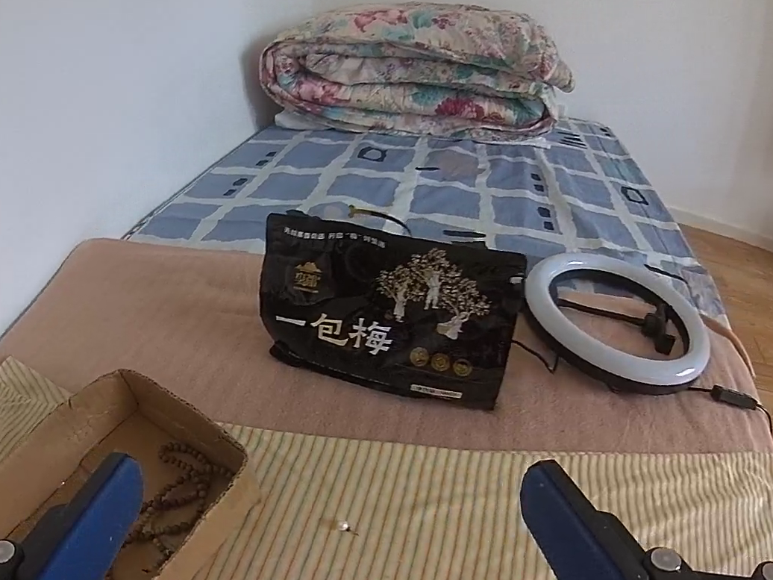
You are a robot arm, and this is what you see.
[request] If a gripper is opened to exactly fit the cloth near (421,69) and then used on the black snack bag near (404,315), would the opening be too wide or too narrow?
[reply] too wide
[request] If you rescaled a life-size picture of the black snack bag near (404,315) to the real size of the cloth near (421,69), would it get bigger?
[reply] yes
